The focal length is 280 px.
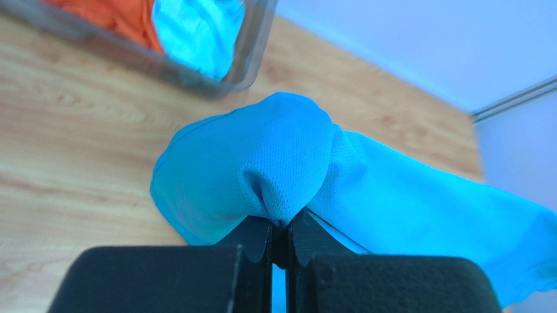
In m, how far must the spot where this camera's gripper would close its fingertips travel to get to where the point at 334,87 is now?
0.52

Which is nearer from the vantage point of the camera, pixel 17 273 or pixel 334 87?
pixel 17 273

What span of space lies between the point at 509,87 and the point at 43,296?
1.10 metres

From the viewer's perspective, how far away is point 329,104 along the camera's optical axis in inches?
23.49

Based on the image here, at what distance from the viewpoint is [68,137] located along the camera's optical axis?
1.173 feet

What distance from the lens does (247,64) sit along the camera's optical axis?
1.658ft

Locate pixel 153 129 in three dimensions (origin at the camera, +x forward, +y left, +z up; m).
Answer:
(0.410, 0.188, 0.044)

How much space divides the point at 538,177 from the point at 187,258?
3.209 ft

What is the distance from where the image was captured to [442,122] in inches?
30.74

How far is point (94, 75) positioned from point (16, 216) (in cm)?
20.4

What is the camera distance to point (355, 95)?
2.111 feet

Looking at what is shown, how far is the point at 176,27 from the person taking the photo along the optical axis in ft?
1.27

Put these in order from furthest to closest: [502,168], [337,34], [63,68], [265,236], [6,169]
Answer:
[502,168] → [337,34] → [63,68] → [6,169] → [265,236]

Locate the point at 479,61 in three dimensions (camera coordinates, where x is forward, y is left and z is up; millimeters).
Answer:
(722, -510, 252)

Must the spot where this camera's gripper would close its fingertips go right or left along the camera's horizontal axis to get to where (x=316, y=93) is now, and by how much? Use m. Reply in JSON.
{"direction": "right", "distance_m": 0.071}

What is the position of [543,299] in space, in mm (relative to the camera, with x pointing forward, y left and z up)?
(644, -599, -321)

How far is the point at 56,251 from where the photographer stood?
0.32m

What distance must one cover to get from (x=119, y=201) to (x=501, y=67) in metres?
0.92

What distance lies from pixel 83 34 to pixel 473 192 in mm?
492

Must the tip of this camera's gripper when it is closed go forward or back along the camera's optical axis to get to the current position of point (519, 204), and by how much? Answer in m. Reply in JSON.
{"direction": "forward", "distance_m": 0.134}

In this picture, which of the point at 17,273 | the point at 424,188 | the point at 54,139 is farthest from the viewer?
the point at 54,139

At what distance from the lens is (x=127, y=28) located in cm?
34.5

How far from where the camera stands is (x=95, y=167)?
0.36m

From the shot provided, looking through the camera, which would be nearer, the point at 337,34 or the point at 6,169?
the point at 6,169

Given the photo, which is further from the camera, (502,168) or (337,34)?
(502,168)

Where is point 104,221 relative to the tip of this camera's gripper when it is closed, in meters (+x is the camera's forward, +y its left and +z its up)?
(0.198, 0.220, -0.058)

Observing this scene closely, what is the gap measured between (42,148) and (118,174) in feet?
0.29
